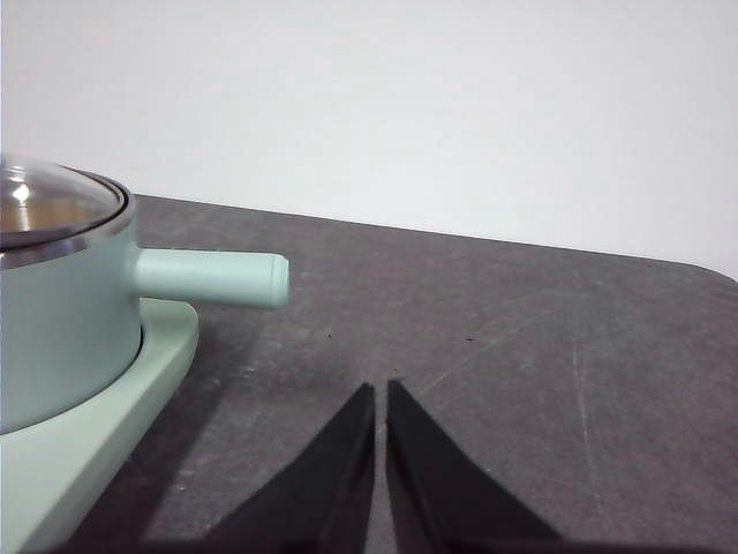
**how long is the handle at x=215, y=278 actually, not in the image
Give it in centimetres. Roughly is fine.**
8 cm.

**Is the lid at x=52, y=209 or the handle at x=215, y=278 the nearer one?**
The handle.

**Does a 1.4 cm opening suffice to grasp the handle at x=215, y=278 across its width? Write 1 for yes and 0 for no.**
0

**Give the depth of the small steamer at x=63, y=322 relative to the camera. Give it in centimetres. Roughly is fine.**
24 cm.

